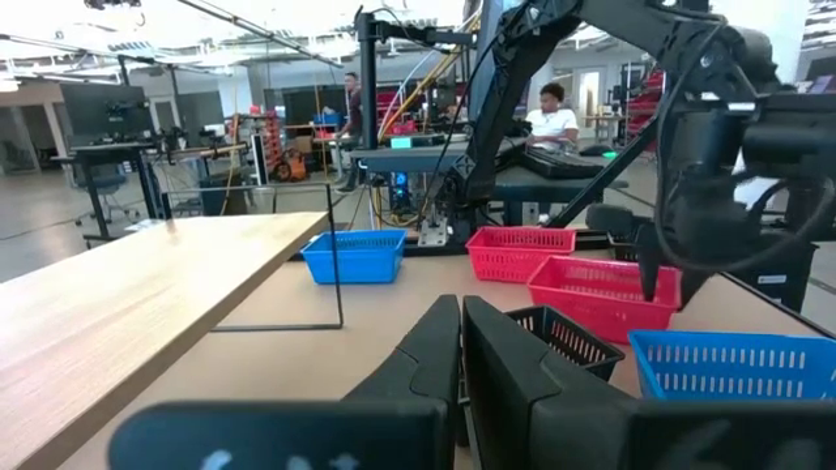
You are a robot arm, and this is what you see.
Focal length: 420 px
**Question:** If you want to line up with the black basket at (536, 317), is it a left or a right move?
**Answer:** right

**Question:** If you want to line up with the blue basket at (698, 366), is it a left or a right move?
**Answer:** right

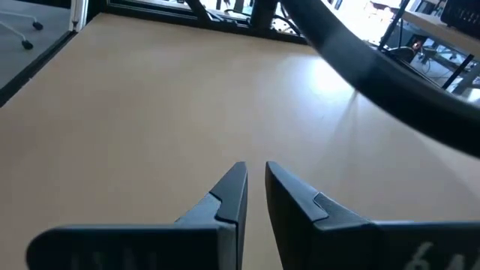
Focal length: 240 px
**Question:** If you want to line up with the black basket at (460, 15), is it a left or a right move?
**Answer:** right

